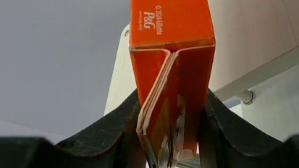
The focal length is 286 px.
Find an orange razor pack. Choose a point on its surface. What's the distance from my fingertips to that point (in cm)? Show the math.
Where the fingertips would meet: pixel (168, 87), depth ≈ 14.9 cm
Orange razor pack: pixel (169, 16), depth ≈ 8.7 cm
Forward = object depth - fingertip depth = 8.7 - 14.9 = -6.2 cm
Right of the fingertips ≈ 0.1 cm
Down from the fingertips ≈ -2.9 cm
Total distance = √(forward² + right² + down²) = √((-6.2)² + 0.1² + (-2.9)²) = 6.8 cm
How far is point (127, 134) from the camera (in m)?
0.08
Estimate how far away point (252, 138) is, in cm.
7.7
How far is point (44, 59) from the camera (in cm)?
58.5
